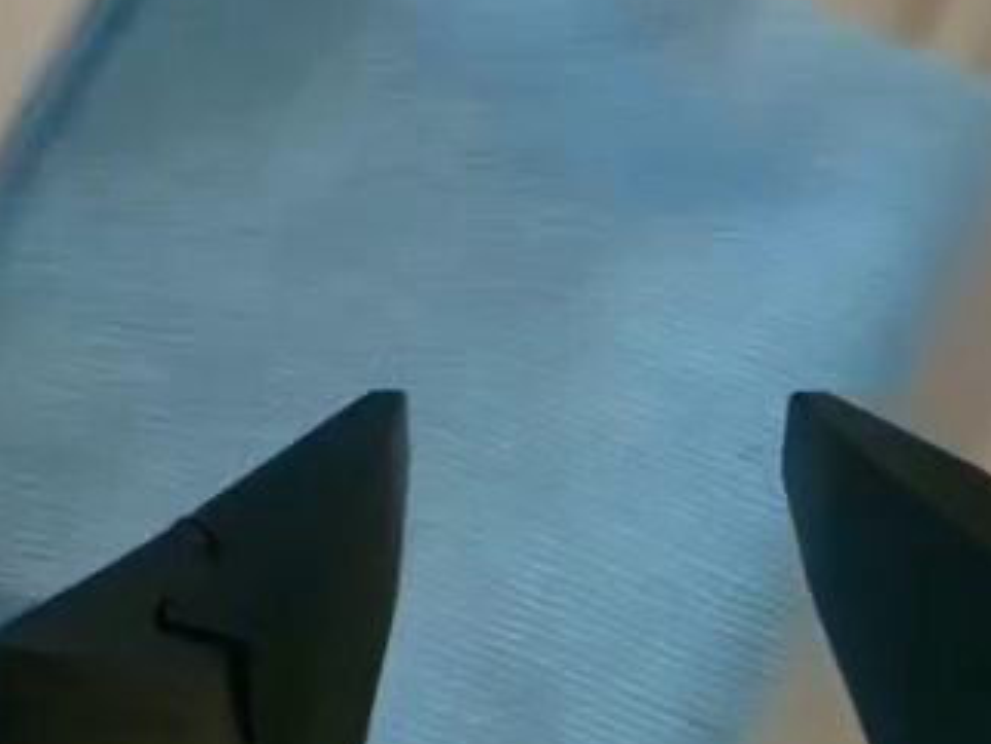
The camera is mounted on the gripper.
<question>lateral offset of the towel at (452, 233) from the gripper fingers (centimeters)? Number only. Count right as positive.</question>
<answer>-2.3</answer>
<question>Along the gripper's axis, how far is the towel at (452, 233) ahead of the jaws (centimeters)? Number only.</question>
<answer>7.2</answer>
